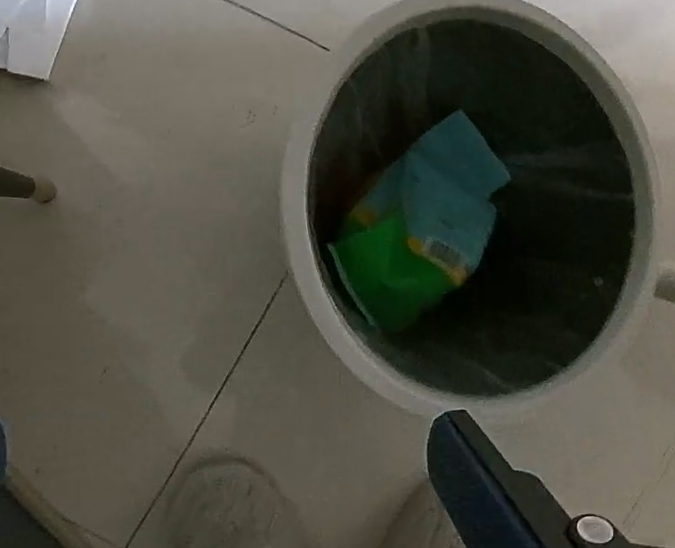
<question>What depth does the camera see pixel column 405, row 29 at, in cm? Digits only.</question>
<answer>30.1</answer>
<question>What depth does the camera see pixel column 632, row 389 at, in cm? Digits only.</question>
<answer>63.9</answer>
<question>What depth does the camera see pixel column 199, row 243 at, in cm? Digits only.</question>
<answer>53.9</answer>
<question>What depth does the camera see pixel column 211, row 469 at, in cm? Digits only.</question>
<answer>55.3</answer>
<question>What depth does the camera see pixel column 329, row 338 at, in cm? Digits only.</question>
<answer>29.4</answer>
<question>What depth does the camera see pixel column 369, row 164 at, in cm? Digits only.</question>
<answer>43.9</answer>
